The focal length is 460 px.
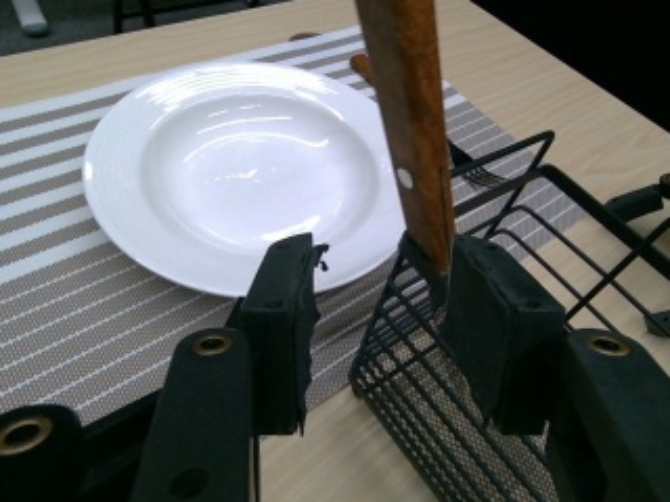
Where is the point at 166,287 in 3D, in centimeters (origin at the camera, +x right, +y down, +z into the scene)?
(-9.7, 2.1, 26.5)

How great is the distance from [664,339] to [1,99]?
0.493 meters

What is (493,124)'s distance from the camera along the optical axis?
1.329ft

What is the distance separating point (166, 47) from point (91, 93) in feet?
0.289

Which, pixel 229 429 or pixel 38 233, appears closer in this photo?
pixel 229 429

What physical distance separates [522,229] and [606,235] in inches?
2.76

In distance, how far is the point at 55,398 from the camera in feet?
0.727

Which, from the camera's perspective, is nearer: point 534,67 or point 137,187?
point 137,187

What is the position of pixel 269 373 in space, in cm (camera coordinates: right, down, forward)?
(-1.1, 2.0, 7.5)

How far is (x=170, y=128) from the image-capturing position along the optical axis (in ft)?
1.021

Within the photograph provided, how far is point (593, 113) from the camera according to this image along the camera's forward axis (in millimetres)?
438

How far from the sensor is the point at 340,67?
0.423m

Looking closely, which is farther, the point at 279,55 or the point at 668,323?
the point at 279,55

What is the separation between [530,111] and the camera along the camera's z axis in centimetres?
42.6

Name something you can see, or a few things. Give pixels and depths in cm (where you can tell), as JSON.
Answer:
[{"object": "wooden-handled utensil", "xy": [409, 116]}, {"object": "black wire basket", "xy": [514, 157]}, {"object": "white plate", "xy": [227, 157], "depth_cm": 32.2}]

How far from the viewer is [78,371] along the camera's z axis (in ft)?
0.758

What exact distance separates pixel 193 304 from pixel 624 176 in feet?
1.209

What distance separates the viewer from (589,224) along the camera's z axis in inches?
13.68
